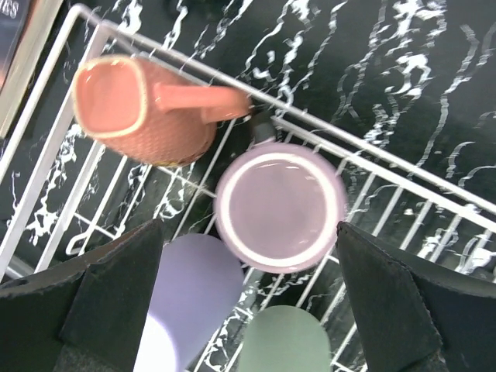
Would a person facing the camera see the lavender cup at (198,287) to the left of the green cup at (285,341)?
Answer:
No.
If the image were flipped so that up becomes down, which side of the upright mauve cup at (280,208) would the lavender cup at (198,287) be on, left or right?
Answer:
Left.
